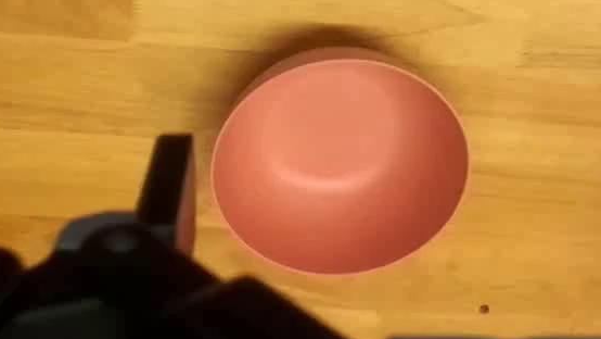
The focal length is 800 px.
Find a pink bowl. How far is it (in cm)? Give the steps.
Location: (339, 158)
Endpoints: (235, 107), (444, 225)
Apparent size = sqrt((444 - 235)^2 + (225 - 107)^2) = 240 px
Physical size ≈ 17.3 cm
Depth = focal length * physical size / apparent size = 800 * 17.3 / 240 = 57.7 cm
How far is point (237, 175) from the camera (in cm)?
55.9
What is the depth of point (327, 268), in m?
0.581
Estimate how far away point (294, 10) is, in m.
0.537
